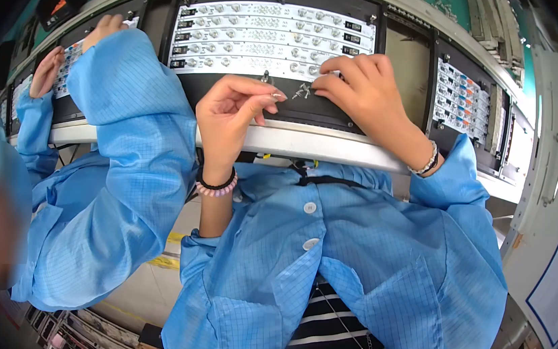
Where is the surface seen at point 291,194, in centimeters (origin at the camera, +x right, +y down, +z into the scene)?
(2.0, 3.2, 33.4)

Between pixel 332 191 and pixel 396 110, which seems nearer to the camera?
pixel 396 110

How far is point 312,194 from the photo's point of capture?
0.331 meters

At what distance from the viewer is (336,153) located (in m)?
0.284

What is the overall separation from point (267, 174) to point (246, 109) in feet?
0.866

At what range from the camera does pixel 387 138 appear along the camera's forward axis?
0.700ft

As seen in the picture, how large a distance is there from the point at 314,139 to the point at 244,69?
136 millimetres

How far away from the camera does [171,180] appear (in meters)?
0.248

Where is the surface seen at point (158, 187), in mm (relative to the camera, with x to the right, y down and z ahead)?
(-155, 14, 232)

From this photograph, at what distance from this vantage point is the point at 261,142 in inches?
10.97

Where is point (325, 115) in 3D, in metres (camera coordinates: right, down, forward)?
(0.064, -0.083, 0.275)

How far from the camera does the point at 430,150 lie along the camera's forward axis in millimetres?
226

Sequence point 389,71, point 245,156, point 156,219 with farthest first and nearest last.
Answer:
point 245,156, point 156,219, point 389,71

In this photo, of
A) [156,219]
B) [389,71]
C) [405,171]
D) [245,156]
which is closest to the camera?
[389,71]

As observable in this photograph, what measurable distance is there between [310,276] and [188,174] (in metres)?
0.241

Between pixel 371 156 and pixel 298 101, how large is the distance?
131 mm

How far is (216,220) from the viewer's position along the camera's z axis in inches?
12.45

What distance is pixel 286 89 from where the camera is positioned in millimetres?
263

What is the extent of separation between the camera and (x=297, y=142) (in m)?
0.280

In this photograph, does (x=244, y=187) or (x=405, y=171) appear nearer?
(x=405, y=171)

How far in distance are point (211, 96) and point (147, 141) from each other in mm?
100

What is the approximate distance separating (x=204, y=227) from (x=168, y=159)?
0.139 m

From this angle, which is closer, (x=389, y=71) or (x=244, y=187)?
(x=389, y=71)
